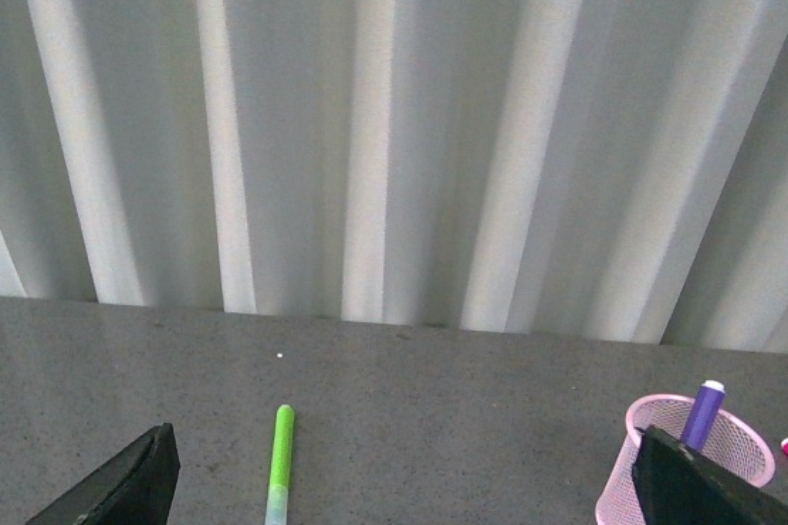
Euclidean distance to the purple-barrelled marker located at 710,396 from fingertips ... 38.3 cm.
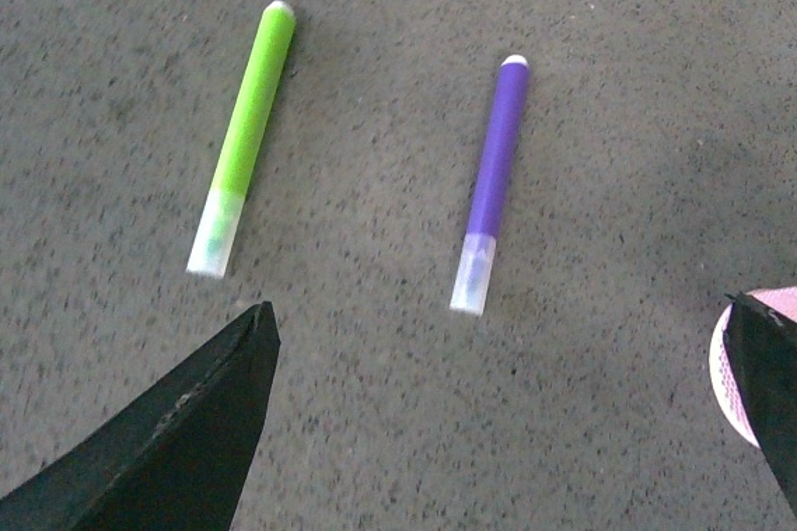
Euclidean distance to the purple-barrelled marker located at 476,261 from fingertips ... 15.5 cm.
